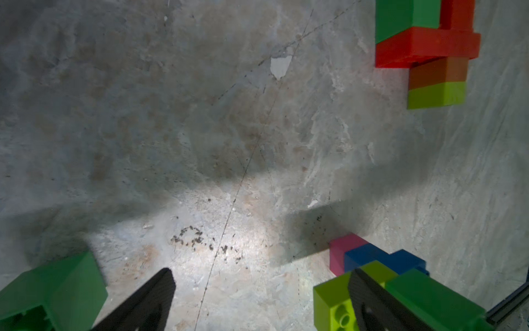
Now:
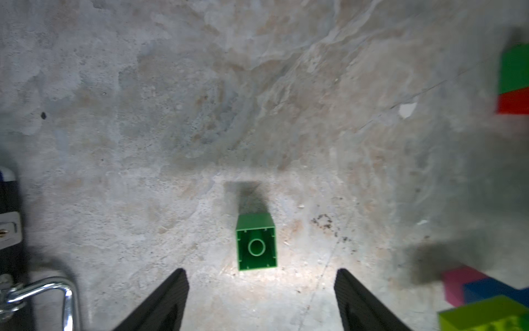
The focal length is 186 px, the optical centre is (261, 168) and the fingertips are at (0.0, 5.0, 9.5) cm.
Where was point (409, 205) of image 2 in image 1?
[297, 188]
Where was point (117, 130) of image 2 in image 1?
out of view
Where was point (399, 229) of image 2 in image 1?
[289, 217]
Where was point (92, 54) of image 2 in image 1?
out of view
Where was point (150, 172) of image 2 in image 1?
out of view
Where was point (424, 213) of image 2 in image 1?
[314, 193]
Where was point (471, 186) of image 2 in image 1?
[357, 152]
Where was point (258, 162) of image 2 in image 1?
[43, 174]
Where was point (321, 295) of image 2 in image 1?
[206, 323]
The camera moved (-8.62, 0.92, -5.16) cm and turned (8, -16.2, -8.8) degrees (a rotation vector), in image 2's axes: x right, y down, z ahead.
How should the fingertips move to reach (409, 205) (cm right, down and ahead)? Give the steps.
Same point in image 1: (297, 188)
Lens distortion: small
Without the rotation = (297, 188) rotated by (-8, 16.2, 8.8) degrees = (352, 229)
Parallax in x = 352 - 409 = -57 px
Pixels from centre = 352 - 261 = 91 px
Depth = (focal length · move right - pixels from centre · move ahead) / parallax = (186 · (-8.62) - 91 · (-5.16)) / (-57) = (-1603.32 - (-469.56)) / (-57) = -1133.76 / (-57) = 19.9 cm
Right of the camera ≈ 16.0 cm
Down from the camera ≈ 3.7 cm
Offset = (right, down, depth) - fingertips = (16.0, 3.7, 19.9) - (0.0, 5.0, 9.5) = (16.0, -1.3, 10.4) cm
Between the fingers? no
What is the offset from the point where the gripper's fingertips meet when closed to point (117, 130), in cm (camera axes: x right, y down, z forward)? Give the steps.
Same point in image 1: out of view, so can't triangulate
Depth ≈ 17.9 cm
Right of the camera ≈ -13.9 cm
Down from the camera ≈ -3.4 cm
Offset = (right, down, depth) - fingertips = (-13.9, -3.4, 17.9) - (0.0, 5.0, 9.5) = (-13.9, -8.4, 8.4) cm
Between the fingers? no
